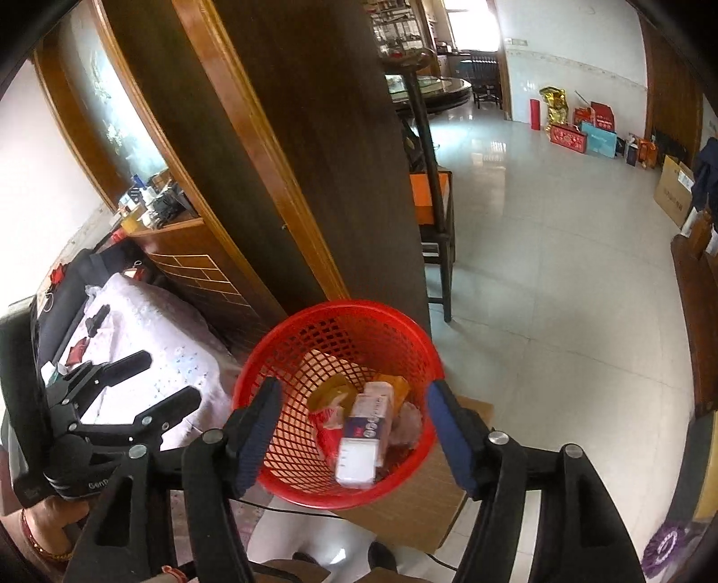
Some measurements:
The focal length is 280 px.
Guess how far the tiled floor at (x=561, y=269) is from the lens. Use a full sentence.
The tiled floor at (x=561, y=269) lies at roughly 110.1 centimetres from the camera.
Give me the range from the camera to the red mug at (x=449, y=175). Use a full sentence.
I can't answer that: there isn't a red mug in the photo.
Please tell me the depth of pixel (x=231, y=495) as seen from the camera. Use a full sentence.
Looking through the camera, pixel (x=231, y=495) is about 6.1 centimetres away.
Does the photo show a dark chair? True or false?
true
